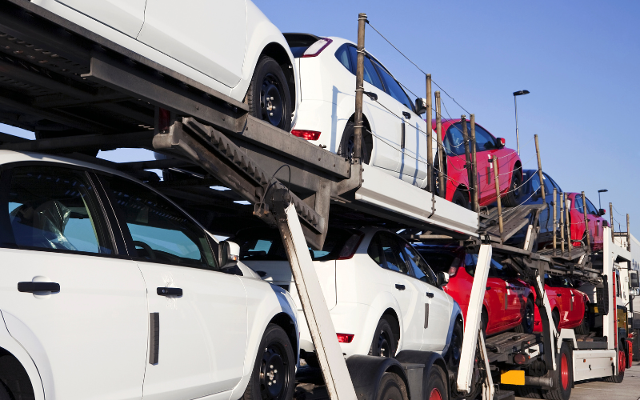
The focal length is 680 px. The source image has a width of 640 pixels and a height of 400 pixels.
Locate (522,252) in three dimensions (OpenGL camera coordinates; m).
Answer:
(2.54, -0.66, -8.57)

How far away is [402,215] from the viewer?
18.8ft

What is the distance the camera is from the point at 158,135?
3.34 metres

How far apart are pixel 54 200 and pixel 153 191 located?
802mm

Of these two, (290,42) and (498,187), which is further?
(498,187)

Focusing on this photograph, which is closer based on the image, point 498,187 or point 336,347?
point 336,347

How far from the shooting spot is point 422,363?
5730mm

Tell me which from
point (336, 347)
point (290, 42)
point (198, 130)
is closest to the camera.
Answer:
point (198, 130)

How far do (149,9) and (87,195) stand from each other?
941 millimetres

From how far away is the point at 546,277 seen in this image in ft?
40.1

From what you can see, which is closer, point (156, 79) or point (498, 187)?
point (156, 79)

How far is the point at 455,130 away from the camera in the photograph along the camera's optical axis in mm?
9781

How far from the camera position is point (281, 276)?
566 cm

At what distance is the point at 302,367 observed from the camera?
5.72m

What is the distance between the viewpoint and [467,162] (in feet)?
26.5

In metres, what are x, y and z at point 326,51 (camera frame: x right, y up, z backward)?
(0.05, 1.31, -6.01)

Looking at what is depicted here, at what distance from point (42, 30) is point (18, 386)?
4.40 ft

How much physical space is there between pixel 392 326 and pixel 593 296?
898cm

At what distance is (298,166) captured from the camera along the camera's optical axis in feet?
14.7

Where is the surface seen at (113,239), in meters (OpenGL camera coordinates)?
(-0.98, -0.19, -3.22)

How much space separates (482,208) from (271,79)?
564 centimetres

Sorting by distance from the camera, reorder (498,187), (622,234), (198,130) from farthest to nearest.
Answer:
(622,234)
(498,187)
(198,130)

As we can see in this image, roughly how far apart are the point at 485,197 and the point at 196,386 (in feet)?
23.8
